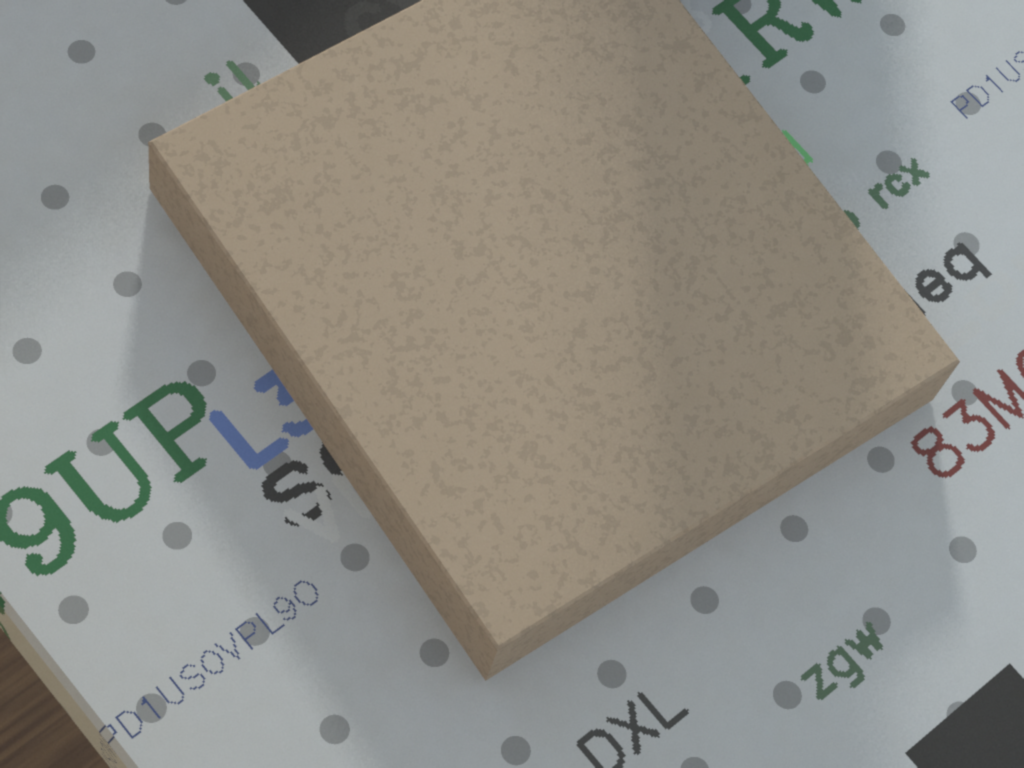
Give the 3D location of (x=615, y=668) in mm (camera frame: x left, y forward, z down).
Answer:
(-27, 656, 76)

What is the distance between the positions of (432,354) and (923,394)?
13.8 cm

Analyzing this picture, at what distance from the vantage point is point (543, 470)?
64.4 cm

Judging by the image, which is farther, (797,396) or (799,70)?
(799,70)

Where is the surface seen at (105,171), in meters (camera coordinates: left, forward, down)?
(0.114, 0.695, -0.060)

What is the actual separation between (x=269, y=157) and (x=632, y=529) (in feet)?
0.466

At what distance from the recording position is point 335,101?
26.77 inches

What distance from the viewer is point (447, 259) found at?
66.5cm

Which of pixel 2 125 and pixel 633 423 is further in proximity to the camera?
pixel 2 125

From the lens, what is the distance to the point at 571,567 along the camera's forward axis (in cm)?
63.5

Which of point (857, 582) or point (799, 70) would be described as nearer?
point (857, 582)

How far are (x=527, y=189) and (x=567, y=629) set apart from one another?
12.1cm

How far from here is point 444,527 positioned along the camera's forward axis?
24.99 inches

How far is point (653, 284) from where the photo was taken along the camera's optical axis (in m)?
0.670

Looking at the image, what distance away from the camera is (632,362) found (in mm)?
660

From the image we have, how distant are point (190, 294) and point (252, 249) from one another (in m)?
0.033

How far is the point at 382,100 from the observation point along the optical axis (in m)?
0.682

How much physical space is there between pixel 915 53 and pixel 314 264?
0.672ft

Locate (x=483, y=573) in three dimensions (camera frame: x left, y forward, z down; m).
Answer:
(0.007, 0.631, 0.048)

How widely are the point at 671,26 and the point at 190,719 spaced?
0.778ft

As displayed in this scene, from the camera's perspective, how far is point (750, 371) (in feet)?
2.175
